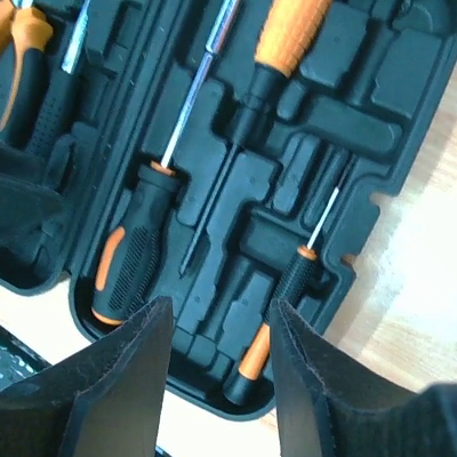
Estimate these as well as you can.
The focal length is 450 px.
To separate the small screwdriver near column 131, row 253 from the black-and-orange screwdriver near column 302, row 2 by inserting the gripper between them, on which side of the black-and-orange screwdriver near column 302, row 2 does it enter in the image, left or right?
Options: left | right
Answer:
left
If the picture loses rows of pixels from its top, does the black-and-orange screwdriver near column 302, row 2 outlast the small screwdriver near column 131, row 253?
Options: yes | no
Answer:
no
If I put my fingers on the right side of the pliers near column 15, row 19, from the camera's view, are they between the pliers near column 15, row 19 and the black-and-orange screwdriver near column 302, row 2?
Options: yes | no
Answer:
yes
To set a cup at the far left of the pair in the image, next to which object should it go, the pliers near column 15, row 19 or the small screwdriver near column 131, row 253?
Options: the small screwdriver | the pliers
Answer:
the pliers
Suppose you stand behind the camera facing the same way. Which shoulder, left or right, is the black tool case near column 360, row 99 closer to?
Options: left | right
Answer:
right
